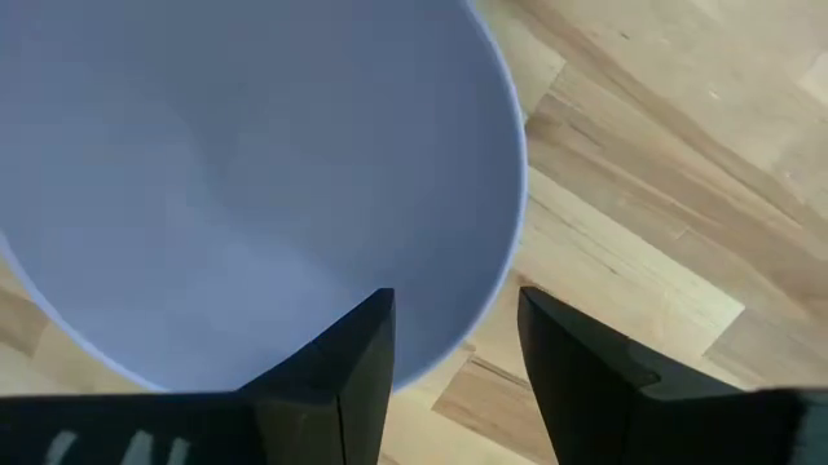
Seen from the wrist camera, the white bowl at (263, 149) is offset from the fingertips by 7.8 cm to the left.
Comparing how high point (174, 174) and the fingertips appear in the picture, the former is higher.
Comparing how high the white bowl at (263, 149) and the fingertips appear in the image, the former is higher.
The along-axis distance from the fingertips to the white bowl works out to 8.4 cm.
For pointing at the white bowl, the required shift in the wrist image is up.
